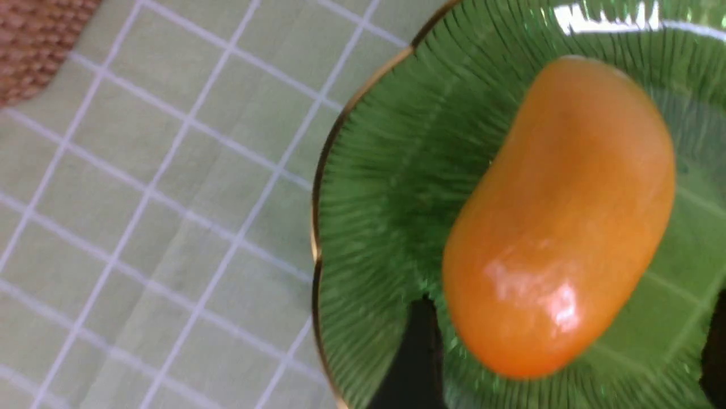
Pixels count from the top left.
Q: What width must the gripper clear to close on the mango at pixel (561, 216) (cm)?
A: Maybe 5.8 centimetres.
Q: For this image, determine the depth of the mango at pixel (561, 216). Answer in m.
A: The depth is 0.153 metres.
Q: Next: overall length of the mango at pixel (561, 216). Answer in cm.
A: Looks like 10.2 centimetres.
